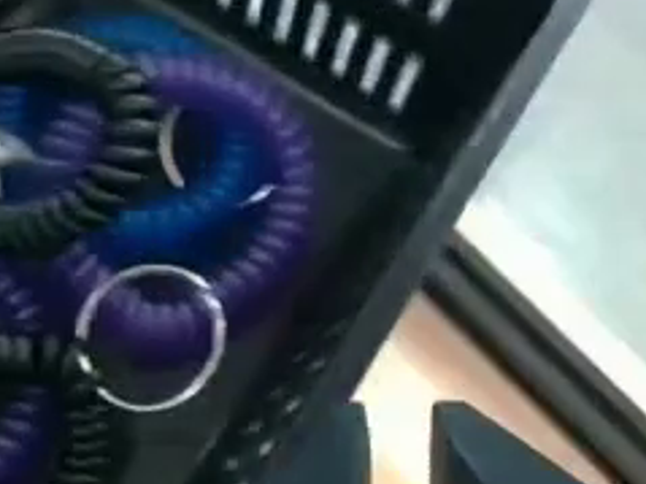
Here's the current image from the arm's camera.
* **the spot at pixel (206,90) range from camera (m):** 0.322
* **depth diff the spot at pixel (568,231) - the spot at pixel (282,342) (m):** 1.004
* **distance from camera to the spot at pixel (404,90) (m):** 0.338
